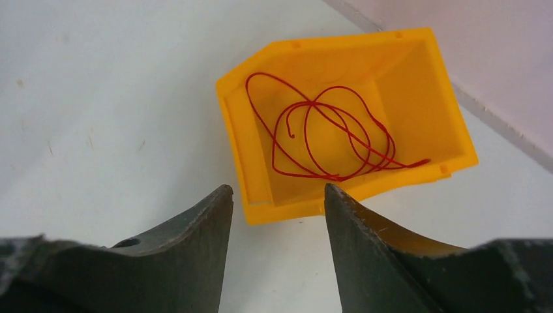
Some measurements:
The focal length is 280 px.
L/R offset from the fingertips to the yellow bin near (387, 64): right by 10 cm
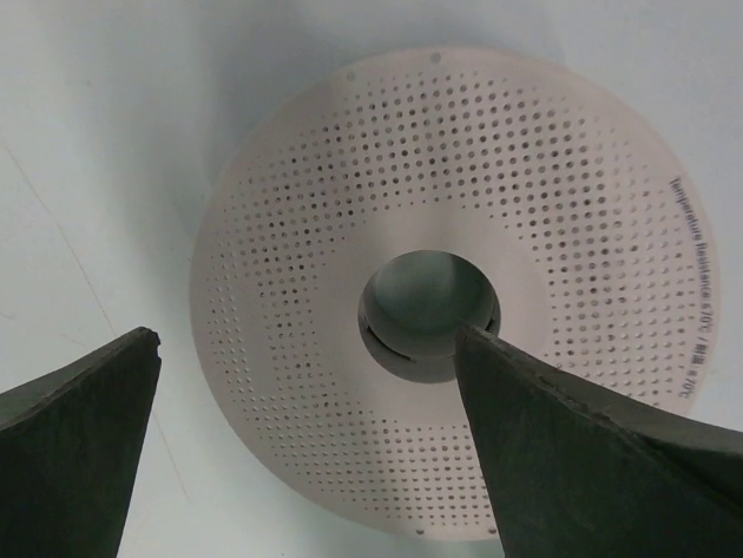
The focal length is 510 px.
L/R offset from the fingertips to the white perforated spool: right by 5 cm
